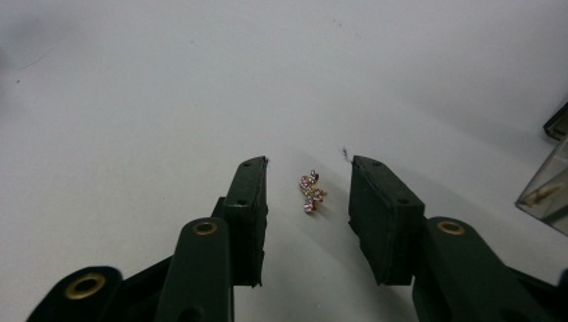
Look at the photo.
estimated depth of the point at (423, 146):
13.0cm
front-most of the point at (149, 234), the point at (200, 234):
the point at (200, 234)
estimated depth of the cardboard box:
can't see any cardboard box
